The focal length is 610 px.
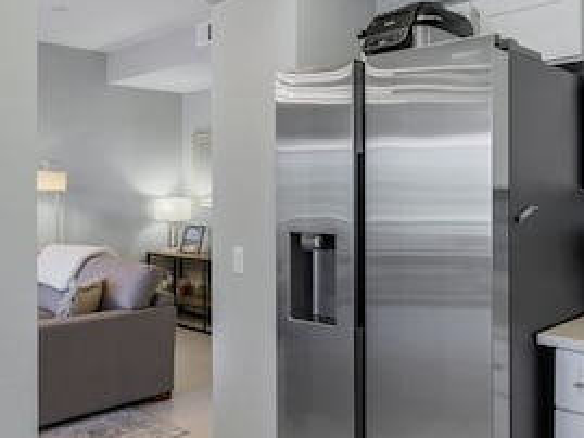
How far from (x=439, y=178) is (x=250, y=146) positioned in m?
1.09

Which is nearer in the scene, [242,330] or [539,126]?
[539,126]

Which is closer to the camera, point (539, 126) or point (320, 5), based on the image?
point (539, 126)

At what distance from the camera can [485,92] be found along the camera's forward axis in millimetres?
1644

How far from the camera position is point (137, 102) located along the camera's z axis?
6.98 metres

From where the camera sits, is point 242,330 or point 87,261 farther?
point 87,261

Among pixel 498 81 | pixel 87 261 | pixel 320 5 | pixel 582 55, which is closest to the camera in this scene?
pixel 498 81

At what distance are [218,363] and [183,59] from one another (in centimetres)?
341

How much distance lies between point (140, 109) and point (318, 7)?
4818mm

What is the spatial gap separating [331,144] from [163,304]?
248 centimetres

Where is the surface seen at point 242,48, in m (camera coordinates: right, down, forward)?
(-0.19, -0.74, 2.70)

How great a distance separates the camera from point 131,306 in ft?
13.4

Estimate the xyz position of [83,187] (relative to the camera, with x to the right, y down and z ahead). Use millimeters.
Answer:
(-2029, -324, 6617)

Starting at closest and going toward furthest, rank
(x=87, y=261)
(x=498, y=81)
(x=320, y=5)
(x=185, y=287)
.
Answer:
(x=498, y=81)
(x=320, y=5)
(x=87, y=261)
(x=185, y=287)

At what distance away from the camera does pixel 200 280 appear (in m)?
6.65

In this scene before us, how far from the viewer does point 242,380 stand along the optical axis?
2724 mm

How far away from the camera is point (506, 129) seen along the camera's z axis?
1644 millimetres

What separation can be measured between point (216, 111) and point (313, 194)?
0.88 meters

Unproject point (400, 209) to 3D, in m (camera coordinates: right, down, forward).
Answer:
(0.35, -0.03, 1.89)

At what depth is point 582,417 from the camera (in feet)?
5.55

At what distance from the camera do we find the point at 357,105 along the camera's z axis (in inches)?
79.5

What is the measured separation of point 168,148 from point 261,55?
15.6 feet

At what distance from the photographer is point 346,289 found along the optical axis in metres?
2.05
